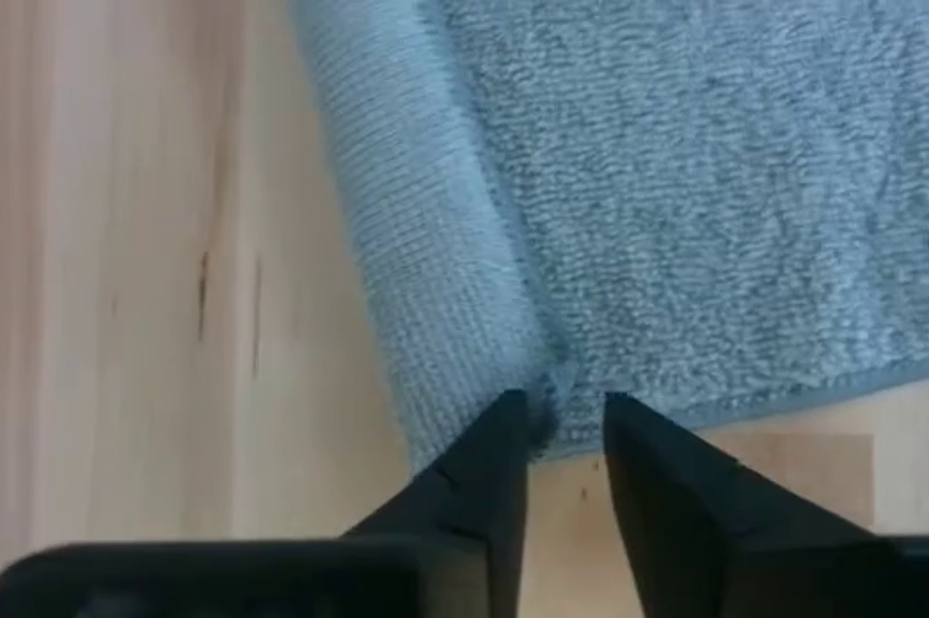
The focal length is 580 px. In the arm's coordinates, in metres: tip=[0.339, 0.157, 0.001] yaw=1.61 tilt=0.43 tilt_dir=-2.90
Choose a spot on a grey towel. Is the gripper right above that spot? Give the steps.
Grey towel: at (727, 206)
Where the gripper would land: (583, 420)
Offset right in the picture ≈ 0.029 m
Offset up in the picture ≈ 0.041 m
Picture right, in the arm's axes = (cos(yaw), sin(yaw)) = (cos(1.61), sin(1.61)) = (-0.039, 0.999)
Picture up, in the arm's axes = (-sin(yaw), cos(yaw)) = (-0.999, -0.039)
Move = offset right × picture right + offset up × picture up = 0.029 × (-0.039, 0.999) + 0.041 × (-0.999, -0.039) = (-0.042, 0.027) m
Target = tip + move = (0.339, 0.157) + (-0.042, 0.027) = (0.297, 0.184) m
Length of the move = √((-0.042)² + 0.027²) = 0.050 m
Lined up (within 0.02 m)? 0.050 ≥ 0.02, so no
